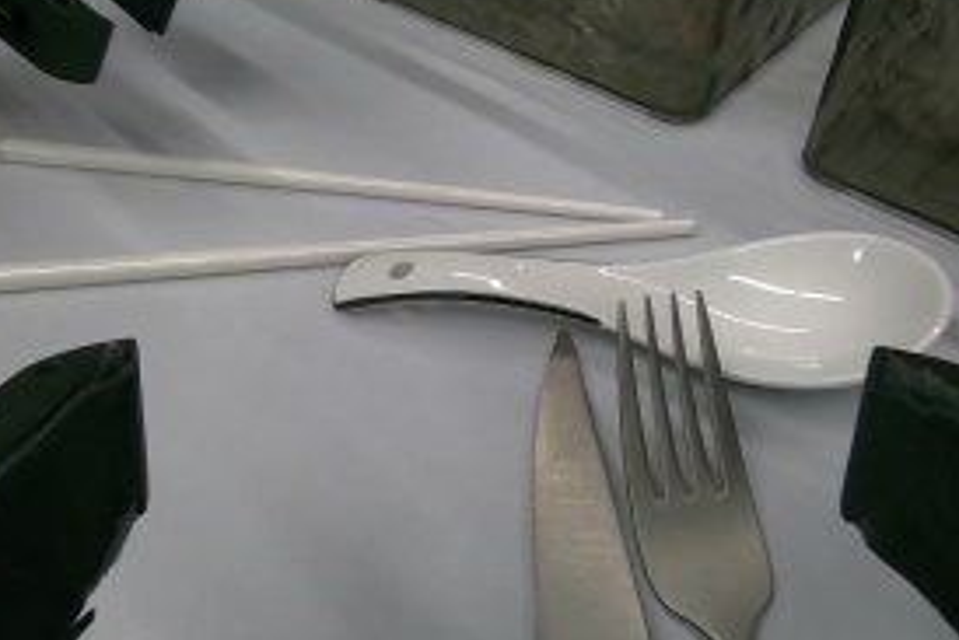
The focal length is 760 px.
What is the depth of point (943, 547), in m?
0.073
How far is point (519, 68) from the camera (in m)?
0.252
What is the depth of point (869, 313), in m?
0.157
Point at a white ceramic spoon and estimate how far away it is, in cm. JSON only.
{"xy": [827, 295], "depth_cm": 16.5}
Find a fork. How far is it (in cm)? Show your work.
Pixel: (698, 529)
Edge pixels: (634, 533), (753, 503)
Size in pixels = √((753 - 634)² + (533 - 503)²) = 123 px
True size ≈ 2.4 cm
Distance = focal length × true size / size in pixels = 760 × 2.4 / 123 = 14.8 cm
